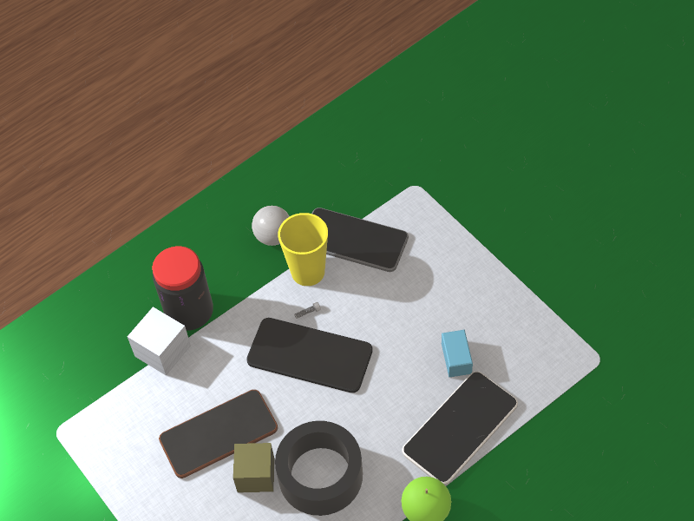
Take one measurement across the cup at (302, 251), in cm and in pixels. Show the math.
True size ≈ 10.4 cm
Edges: (302, 213), (302, 285)
Size in the image = 285 - 213 = 72 px
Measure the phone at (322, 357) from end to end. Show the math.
True size ≈ 16.0 cm
Edges: (254, 340), (366, 369)
Size in the image = √((366 - 254)² + (369 - 340)²) = 116 px
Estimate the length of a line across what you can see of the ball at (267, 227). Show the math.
True size ≈ 5.4 cm
Edges: (262, 242), (275, 206)
Size in the image = √((275 - 262)² + (242 - 206)²) = 38 px
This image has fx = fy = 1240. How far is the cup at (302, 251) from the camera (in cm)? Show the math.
Depth = focal length × true size / size in the image = 1240 × 10.4 / 72 = 179.1 cm
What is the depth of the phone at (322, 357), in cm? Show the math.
Depth = focal length × true size / size in the image = 1240 × 16.0 / 116 = 171.0 cm
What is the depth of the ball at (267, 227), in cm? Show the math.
Depth = focal length × true size / size in the image = 1240 × 5.4 / 38 = 176.2 cm
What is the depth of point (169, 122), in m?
3.036
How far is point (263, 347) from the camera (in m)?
1.683
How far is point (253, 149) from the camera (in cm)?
297.8
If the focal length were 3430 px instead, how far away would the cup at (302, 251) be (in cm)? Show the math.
Depth = focal length × true size / size in the image = 3430 × 10.4 / 72 = 495.4 cm
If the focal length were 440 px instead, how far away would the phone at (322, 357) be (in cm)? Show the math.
Depth = focal length × true size / size in the image = 440 × 16.0 / 116 = 60.7 cm
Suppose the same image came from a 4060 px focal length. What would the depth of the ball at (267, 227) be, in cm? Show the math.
Depth = focal length × true size / size in the image = 4060 × 5.4 / 38 = 576.9 cm
